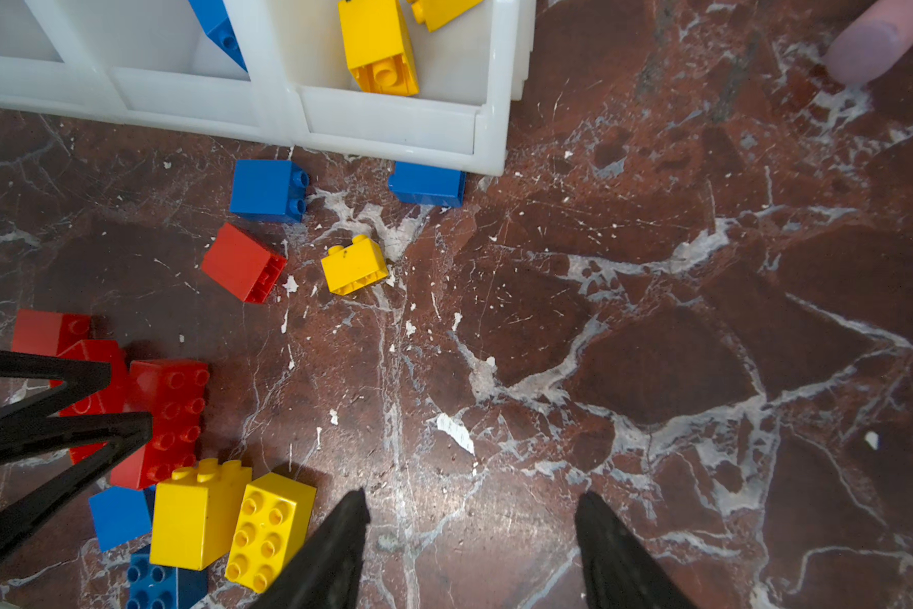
Q1. If you compare how far the red lego @ (x=245, y=267) and the small blue plastic brick @ (x=419, y=184) are from the gripper's fingertips, which one is farther?
1: the red lego 2: the small blue plastic brick
A1. 1

Q2. Horizontal direction for moving the small blue plastic brick @ (x=419, y=184) to the adjacent small yellow plastic brick @ (x=198, y=500)? (left/right)
1: left 2: right
A2. 1

Q3. vertically in the picture, does the adjacent small yellow plastic brick @ (x=198, y=500) go down or up to reach the small blue plastic brick @ (x=419, y=184)?
1: up 2: down
A3. 1

